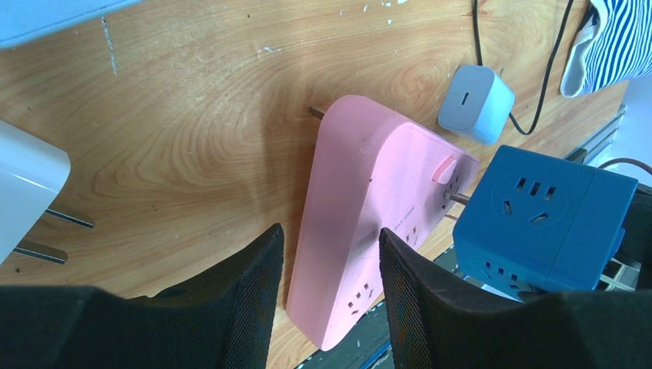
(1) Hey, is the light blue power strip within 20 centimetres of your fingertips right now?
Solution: yes
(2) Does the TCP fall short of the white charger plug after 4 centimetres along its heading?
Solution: yes
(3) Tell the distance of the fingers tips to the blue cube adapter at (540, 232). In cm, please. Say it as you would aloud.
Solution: nine centimetres
